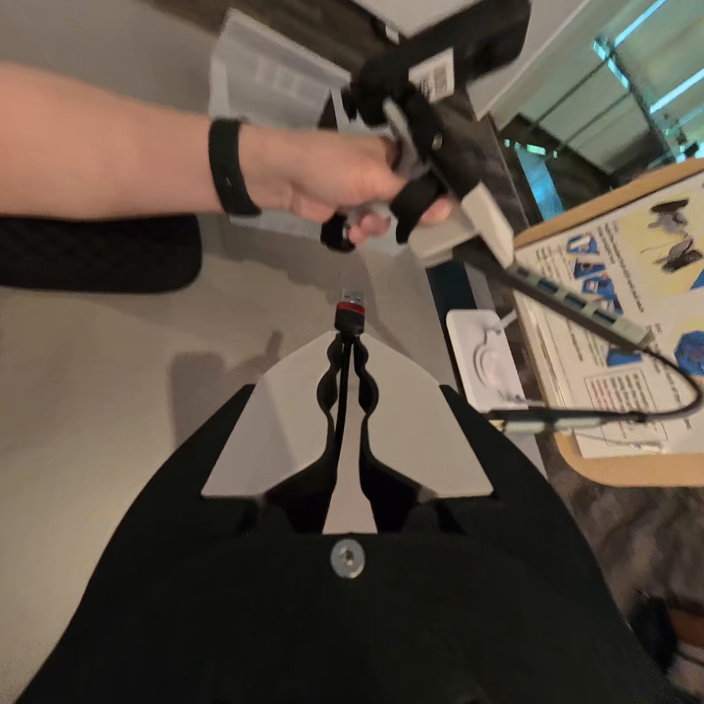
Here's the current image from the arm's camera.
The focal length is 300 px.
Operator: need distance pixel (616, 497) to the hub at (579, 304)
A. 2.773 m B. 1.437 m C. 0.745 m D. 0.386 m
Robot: A
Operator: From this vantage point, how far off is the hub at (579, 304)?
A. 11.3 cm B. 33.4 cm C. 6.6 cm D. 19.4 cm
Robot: D
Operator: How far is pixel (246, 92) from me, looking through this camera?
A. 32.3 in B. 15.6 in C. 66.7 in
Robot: B
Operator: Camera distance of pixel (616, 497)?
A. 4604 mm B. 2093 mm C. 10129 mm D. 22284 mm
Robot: B
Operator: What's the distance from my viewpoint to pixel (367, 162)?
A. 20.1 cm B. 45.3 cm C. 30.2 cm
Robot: A
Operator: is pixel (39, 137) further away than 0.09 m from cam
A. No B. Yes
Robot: B
